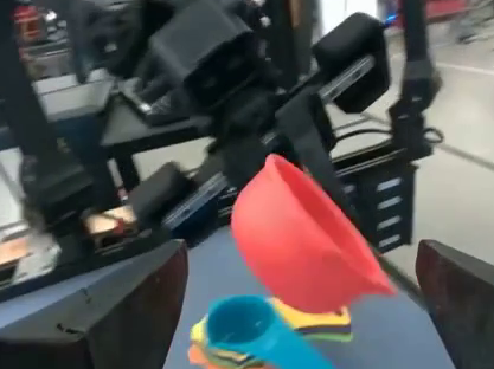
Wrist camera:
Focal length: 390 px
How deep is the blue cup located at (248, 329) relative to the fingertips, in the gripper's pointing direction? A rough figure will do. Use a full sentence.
The forward offset of the blue cup located at (248, 329) from the gripper's fingertips along the gripper's axis is 20 centimeters.
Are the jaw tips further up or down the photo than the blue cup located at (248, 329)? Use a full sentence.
In the photo, the jaw tips appear further up.
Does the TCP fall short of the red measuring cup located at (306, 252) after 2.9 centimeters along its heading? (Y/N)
N
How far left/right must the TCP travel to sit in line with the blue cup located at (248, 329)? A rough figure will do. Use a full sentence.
The left/right displacement of the blue cup located at (248, 329) relative to the tool tip is 3 centimeters to the left.
